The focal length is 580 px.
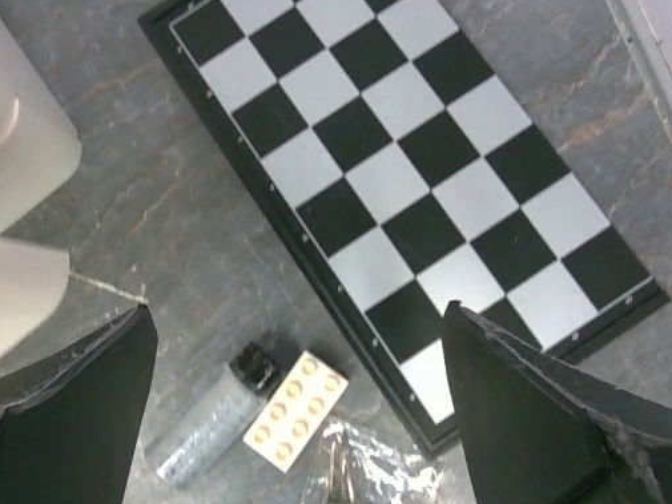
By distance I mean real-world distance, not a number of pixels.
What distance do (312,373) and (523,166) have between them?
16.8cm

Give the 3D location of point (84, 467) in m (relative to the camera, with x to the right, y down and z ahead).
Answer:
(-0.045, 0.038, 0.099)

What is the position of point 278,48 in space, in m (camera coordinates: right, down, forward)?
(-0.035, -0.123, 0.347)

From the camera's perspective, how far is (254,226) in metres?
0.37

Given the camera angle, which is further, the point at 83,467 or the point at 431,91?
the point at 431,91

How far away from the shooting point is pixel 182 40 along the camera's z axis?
0.35 m

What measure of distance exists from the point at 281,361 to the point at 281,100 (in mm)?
159

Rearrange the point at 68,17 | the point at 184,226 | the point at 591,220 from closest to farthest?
the point at 591,220
the point at 184,226
the point at 68,17

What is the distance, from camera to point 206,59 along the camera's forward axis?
0.35 metres

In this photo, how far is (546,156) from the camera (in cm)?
33.1

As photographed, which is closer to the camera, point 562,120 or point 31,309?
point 31,309

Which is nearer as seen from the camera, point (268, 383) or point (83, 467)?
point (83, 467)

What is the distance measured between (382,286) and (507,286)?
68mm

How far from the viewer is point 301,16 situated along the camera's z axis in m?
0.35

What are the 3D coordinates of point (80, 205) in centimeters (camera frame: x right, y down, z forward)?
(-17.1, -3.1, 37.6)

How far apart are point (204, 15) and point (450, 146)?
0.17 meters

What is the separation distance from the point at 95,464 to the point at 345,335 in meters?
0.25

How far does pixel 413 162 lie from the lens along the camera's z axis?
0.33m

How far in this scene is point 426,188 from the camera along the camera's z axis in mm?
331

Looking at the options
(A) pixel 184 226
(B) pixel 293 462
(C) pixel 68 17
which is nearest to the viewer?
(B) pixel 293 462

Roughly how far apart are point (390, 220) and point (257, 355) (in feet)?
0.35

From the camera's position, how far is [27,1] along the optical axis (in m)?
0.40

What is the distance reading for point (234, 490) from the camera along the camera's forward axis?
1.135ft
